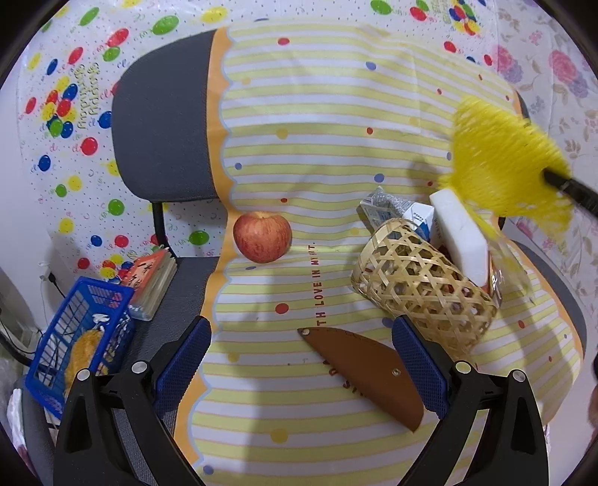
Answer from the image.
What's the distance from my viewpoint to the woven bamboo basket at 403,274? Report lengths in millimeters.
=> 184 mm.
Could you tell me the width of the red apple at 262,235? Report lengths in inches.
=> 3.2 in.
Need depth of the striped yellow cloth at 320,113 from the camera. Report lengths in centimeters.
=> 24.2 cm.
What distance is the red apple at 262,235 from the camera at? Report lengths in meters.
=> 0.293 m.
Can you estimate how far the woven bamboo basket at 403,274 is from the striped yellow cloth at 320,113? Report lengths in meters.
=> 0.206 m.
